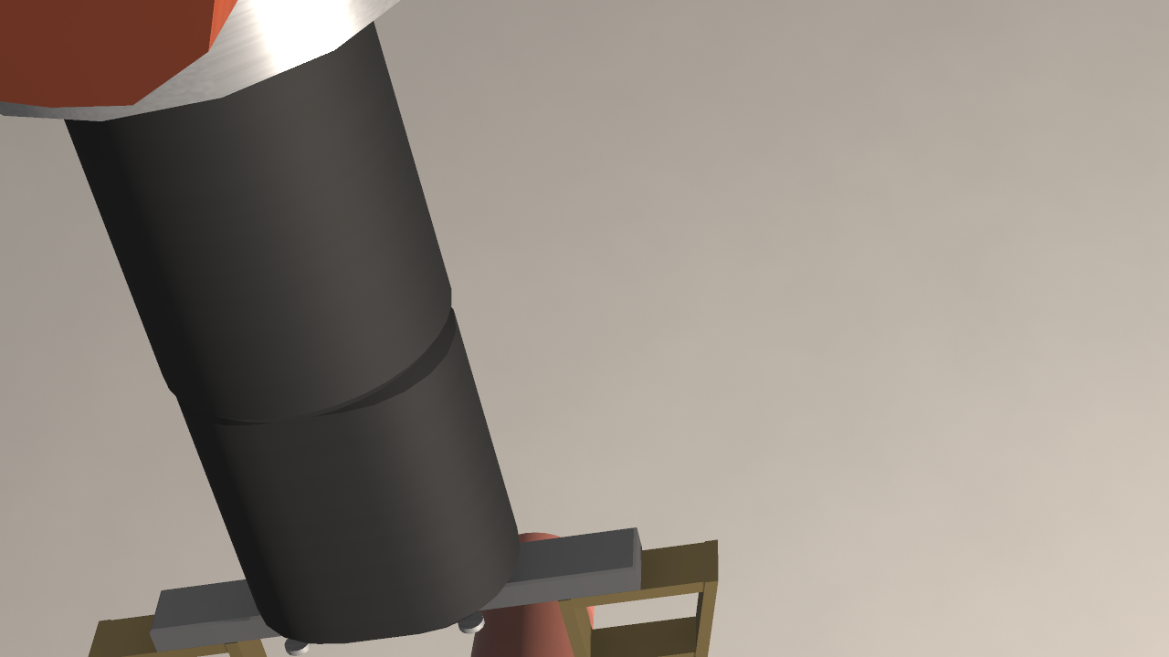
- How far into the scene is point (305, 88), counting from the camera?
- Depth: 37.7 centimeters.
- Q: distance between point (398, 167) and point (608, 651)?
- That's roughly 11.9 centimeters.
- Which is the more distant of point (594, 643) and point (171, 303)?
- That would be point (594, 643).
